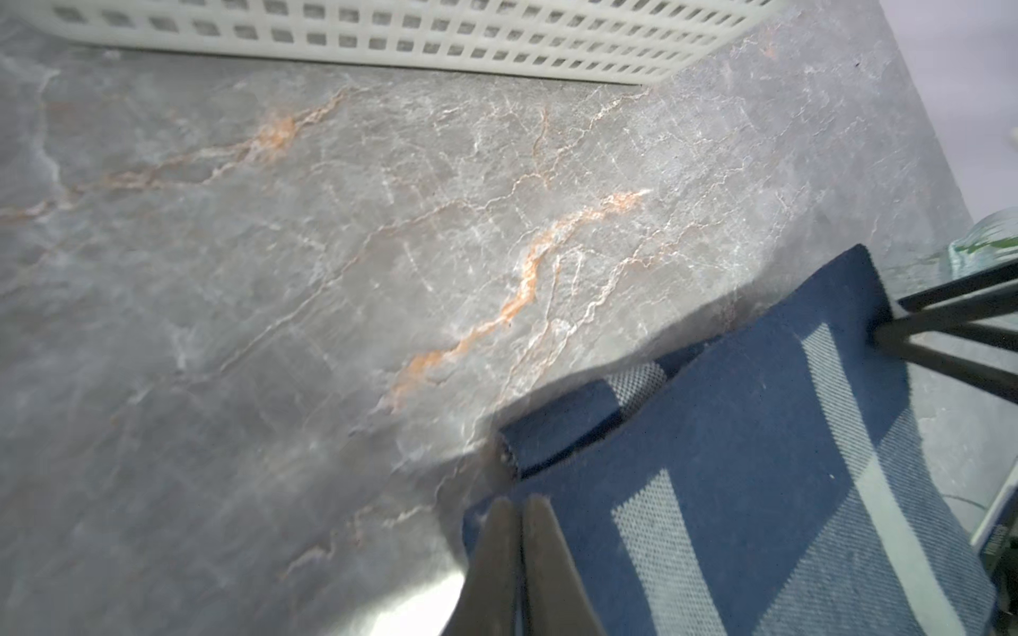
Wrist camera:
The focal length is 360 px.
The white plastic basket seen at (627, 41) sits 6.7 inches from the camera.
